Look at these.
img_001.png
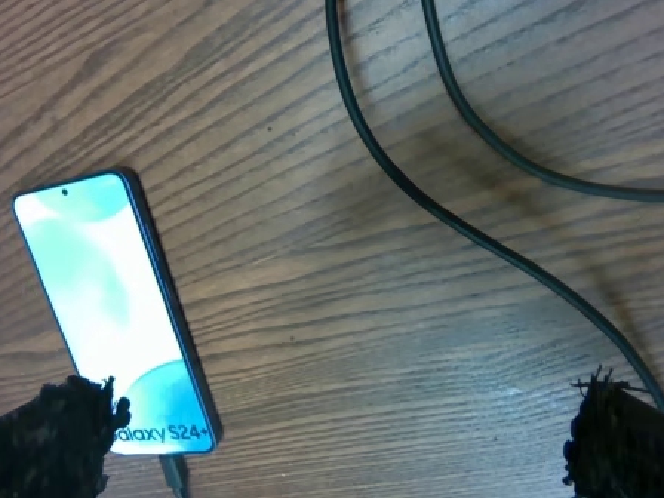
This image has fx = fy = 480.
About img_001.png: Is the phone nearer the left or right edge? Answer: left
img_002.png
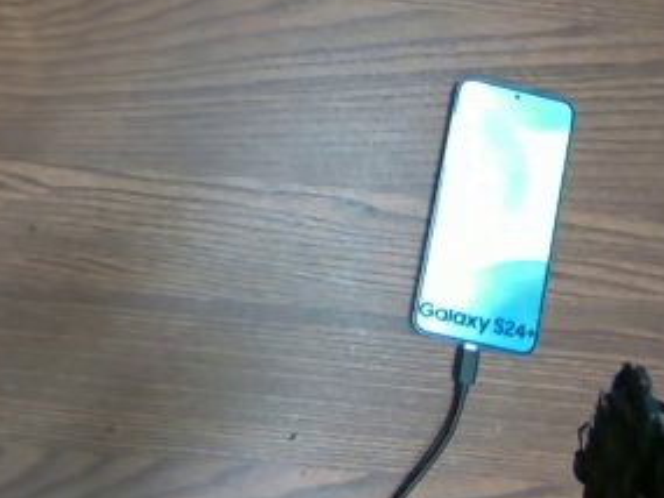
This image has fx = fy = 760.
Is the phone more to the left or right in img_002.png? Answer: right
